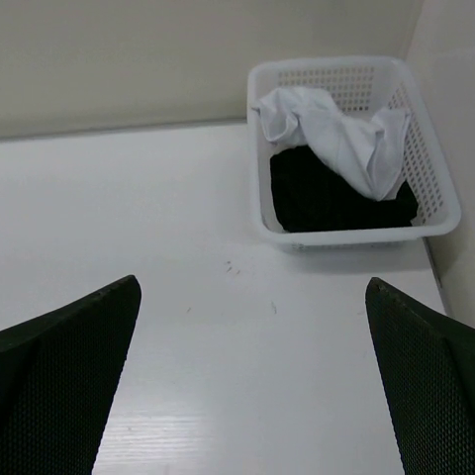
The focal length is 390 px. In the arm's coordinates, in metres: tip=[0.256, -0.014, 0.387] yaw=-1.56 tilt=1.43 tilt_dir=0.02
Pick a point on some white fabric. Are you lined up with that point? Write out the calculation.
White fabric: pixel (360, 148)
Where the gripper would land if lowered vertically: (279, 416)
Error right in the image ≈ 0.122 m
Error up in the image ≈ 0.332 m
Image right, in the arm's axes = (cos(yaw), sin(yaw)) = (cos(-1.56), sin(-1.56)) = (0.011, -1.000)
Image up, in the arm's axes = (-sin(yaw), cos(yaw)) = (1.000, 0.011)
Move = error right * image right + error up * image up = 0.122 * (0.011, -1.000) + 0.332 * (1.000, 0.011) = (0.333, -0.118) m
Goal = tip + move = (0.256, -0.014) + (0.333, -0.118) = (0.589, -0.132) m
Distance to move = sqrt(0.333^2 + (-0.118)^2) = 0.353 m
Lined up (within 0.02 m)? 0.353 >= 0.02, so no
